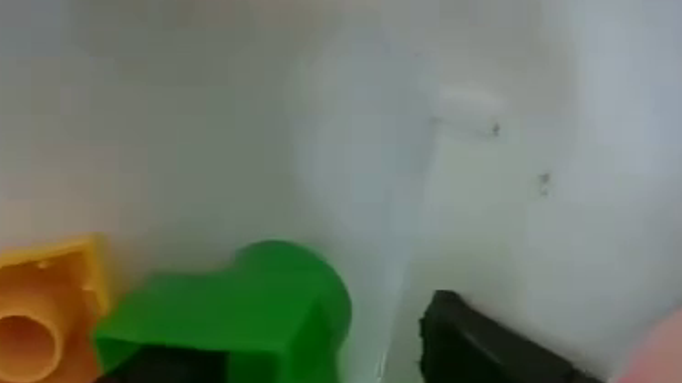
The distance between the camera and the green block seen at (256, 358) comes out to 8.4 cm.
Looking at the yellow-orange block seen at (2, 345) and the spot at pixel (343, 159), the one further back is the spot at pixel (343, 159).
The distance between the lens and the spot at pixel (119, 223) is 10.9 cm.
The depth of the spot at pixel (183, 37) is 10.5 cm.
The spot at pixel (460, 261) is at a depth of 13.3 cm.
